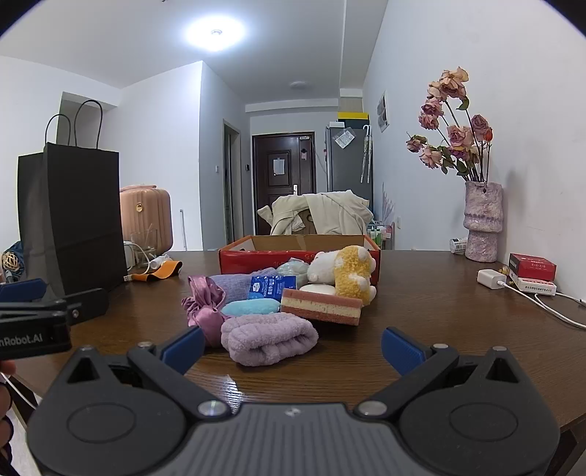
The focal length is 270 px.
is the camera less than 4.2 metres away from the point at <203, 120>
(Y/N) Y
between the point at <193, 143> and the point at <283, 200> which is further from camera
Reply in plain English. Of the point at <193, 143> and the point at <283, 200>, the one with the larger depth is the point at <193, 143>.
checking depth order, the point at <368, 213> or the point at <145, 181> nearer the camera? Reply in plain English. Of the point at <368, 213> and the point at <145, 181>, the lower depth value goes to the point at <368, 213>.
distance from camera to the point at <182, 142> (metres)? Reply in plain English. From where the picture was taken, the point at <182, 142> is about 2.71 metres away.
